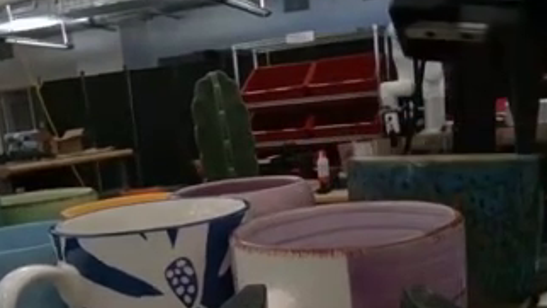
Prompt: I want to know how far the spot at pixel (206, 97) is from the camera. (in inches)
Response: About 24.8 in

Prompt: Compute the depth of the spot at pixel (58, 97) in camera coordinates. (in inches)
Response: About 172.7 in

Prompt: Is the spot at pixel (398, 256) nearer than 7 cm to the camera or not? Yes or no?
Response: No

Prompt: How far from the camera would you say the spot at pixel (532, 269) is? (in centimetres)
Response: About 26.1 cm

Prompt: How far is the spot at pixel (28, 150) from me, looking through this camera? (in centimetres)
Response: About 356.9 cm

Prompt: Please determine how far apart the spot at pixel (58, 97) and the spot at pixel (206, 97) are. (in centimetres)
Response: About 409.3 cm

